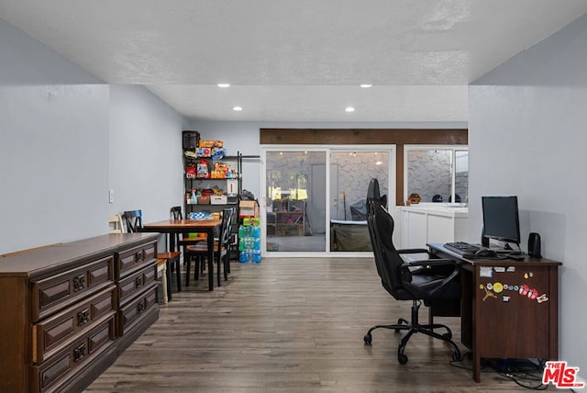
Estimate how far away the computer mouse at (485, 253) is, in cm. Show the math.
Edge pixels: (475, 254), (496, 252)
True size ~ 13.9 cm
Apparent size = sqrt((496 - 475)**2 + (254 - 252)**2) = 21 px
Focal length ~ 380 px
Depth = focal length * true size / apparent size = 380 * 13.9 / 21 = 251.5 cm
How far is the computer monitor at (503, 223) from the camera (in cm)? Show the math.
Edge pixels: (501, 195), (501, 241)
True size ~ 33.9 cm
Apparent size = 241 - 195 = 46 px
Depth = focal length * true size / apparent size = 380 * 33.9 / 46 = 280.0 cm
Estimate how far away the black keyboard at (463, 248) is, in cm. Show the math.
Edge pixels: (444, 243), (476, 252)
True size ~ 25.4 cm
Apparent size = sqrt((476 - 444)**2 + (252 - 243)**2) = 33 px
Depth = focal length * true size / apparent size = 380 * 25.4 / 33 = 292.5 cm
